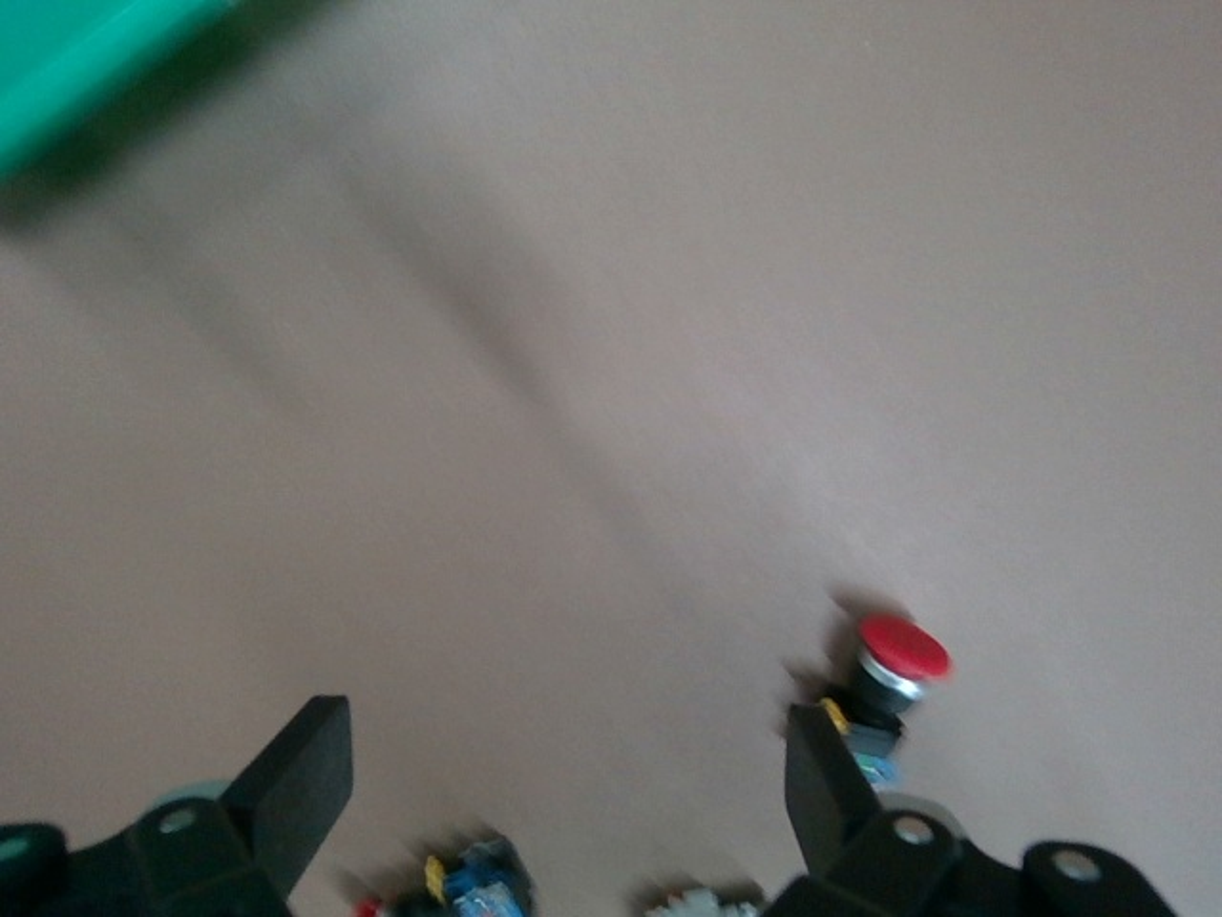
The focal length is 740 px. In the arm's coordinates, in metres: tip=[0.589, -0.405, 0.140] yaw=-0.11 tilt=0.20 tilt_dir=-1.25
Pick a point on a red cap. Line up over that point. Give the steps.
Red cap: at (905, 650)
Spot straight below the gripper: (561, 526)
Offset right in the image ≈ 0.138 m
Offset up in the image ≈ -0.051 m
Image right, in the arm's axes = (cos(yaw), sin(yaw)) = (cos(-0.11), sin(-0.11)) = (0.994, -0.110)
Image up, in the arm's axes = (-sin(yaw), cos(yaw)) = (0.110, 0.994)
Move = offset right · image right + offset up · image up = 0.138 · (0.994, -0.110) + (-0.051) · (0.110, 0.994) = (0.132, -0.066) m
Target = tip + move = (0.589, -0.405) + (0.132, -0.066) = (0.721, -0.471) m
Distance to move = √(0.132² + (-0.066)²) = 0.148 m
Lined up before moving (within 0.02 m)? 0.148 ≥ 0.02, so no
